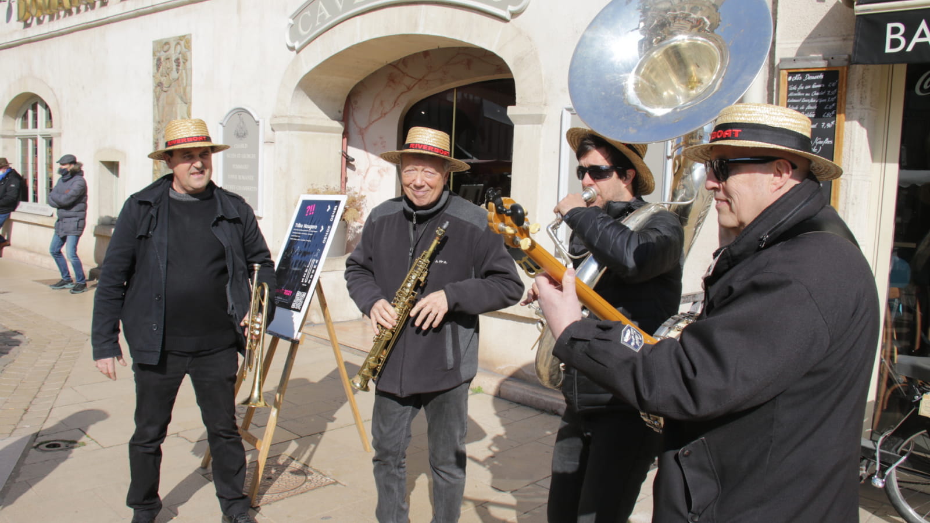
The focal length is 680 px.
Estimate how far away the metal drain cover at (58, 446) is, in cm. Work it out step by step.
Endpoints: (33, 447), (83, 443)
Real size ≈ 31.3 cm
Size in the image = √((83 − 33)² + (447 − 443)²) = 50 px
Depth = focal length × real size ÷ size in the image = 680 × 31.3 ÷ 50 = 425.7 cm
